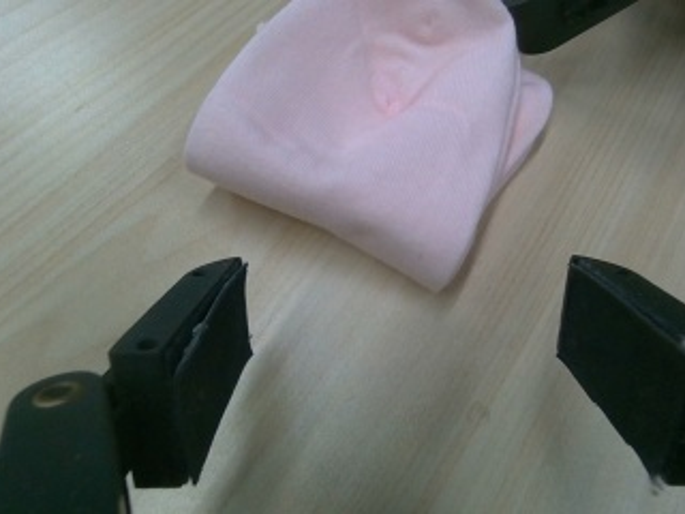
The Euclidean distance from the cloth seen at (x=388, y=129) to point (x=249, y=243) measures 5.3 centimeters.
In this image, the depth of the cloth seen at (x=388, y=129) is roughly 13.3 centimeters.
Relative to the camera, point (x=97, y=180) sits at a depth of 15.0 centimeters.
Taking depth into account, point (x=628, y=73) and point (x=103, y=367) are 20.5 centimeters apart.
